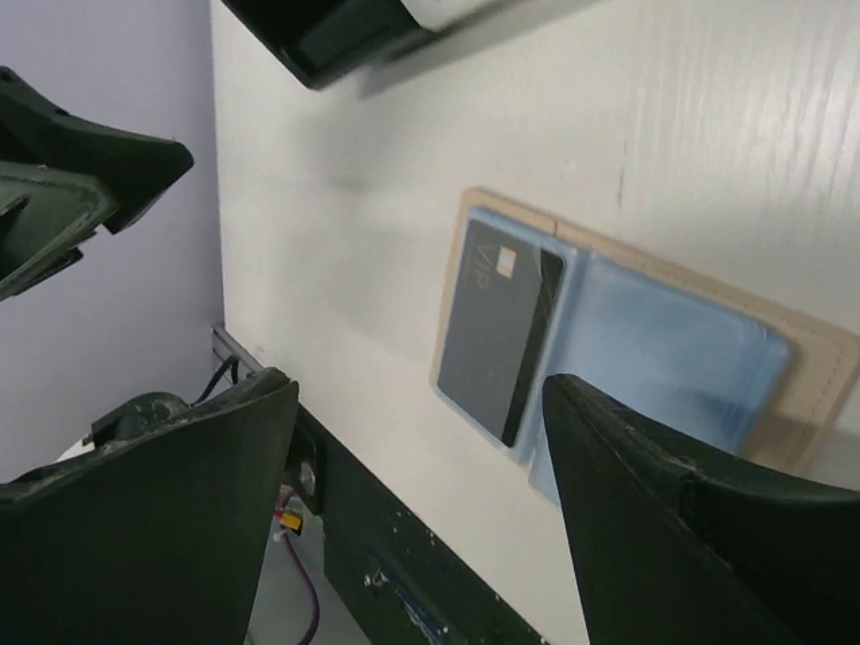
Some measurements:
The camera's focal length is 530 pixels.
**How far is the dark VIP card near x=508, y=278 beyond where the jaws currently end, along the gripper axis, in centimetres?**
around 6.9 centimetres

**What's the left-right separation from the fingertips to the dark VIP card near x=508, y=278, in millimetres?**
right 36 millimetres

